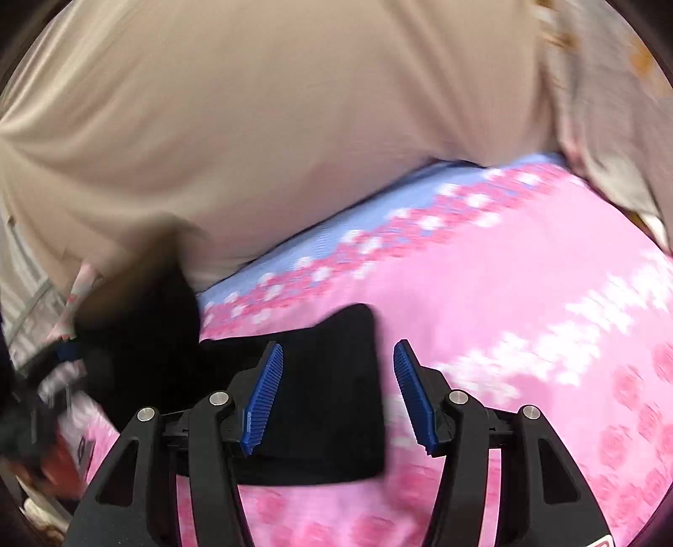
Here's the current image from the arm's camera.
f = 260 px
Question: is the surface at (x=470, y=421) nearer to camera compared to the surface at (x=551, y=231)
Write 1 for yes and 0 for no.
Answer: 1

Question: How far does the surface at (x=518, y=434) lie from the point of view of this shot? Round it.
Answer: 6 centimeters.

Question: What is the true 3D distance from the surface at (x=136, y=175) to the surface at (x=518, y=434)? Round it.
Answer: 50 centimeters.

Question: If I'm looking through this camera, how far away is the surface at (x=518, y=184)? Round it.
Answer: 29 centimeters.

